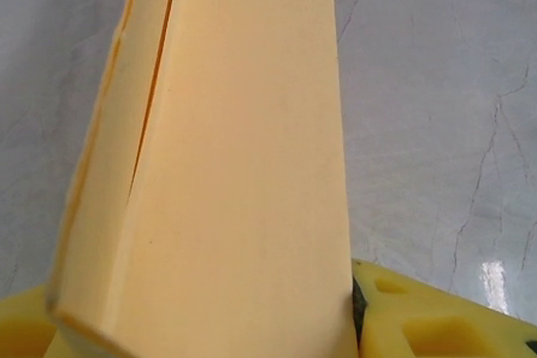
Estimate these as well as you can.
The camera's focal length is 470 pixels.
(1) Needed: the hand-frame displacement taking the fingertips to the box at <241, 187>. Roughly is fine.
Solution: Shift 2mm right, 26mm up and 1mm back.
